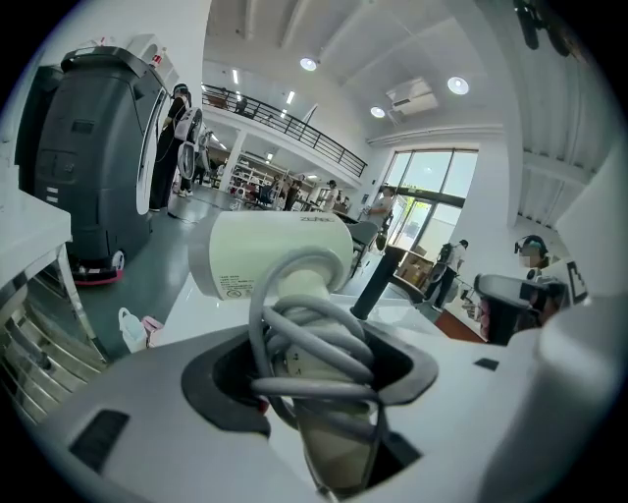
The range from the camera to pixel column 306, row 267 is 0.10 metres.
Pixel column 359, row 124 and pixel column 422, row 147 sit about 2.86 metres from each other.
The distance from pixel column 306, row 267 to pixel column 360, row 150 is 7.44 metres.
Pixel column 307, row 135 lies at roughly 4.86 metres from the camera.
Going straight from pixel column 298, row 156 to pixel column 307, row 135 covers 0.94 metres.
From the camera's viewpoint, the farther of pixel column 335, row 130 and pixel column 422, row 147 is pixel column 335, row 130.
